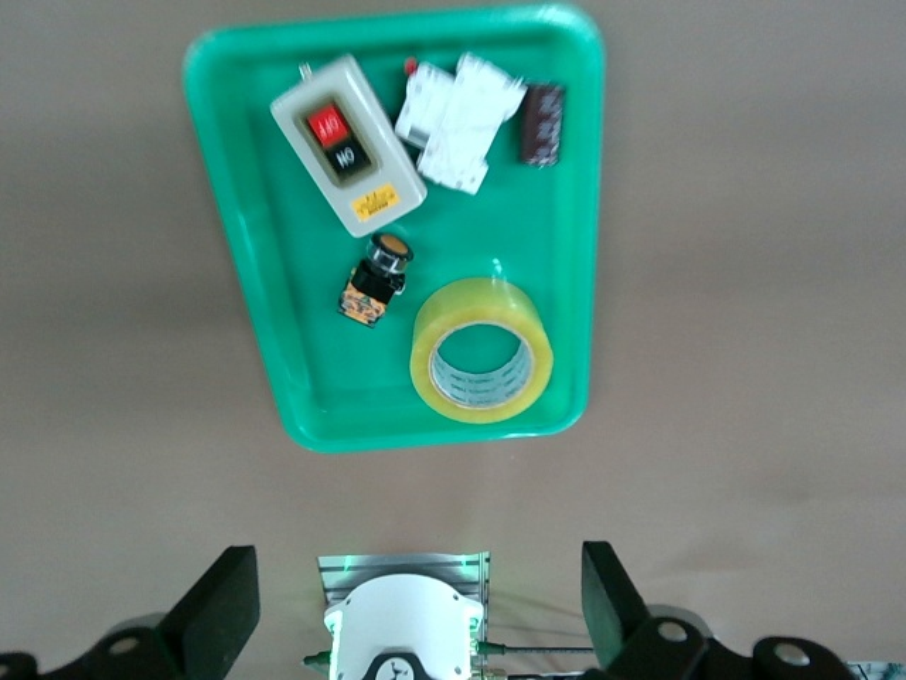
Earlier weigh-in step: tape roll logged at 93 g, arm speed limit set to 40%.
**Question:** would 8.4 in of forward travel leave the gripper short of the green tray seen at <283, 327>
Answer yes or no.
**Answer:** Yes.

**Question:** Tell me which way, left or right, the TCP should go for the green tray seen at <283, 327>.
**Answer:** left

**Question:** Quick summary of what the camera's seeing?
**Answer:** A green tray on a plain brownish-grey surface holds a grey box with red and black buttons, a roll of yellowish tape and a few small electrical-looking parts, with black gripper fingers at the bottom edge.

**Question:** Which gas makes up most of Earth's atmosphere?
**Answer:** Nitrogen

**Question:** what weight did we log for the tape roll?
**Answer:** The tape roll was logged at 93 g.

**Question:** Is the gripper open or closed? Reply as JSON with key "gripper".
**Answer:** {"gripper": "open"}

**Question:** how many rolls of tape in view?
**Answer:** Just one

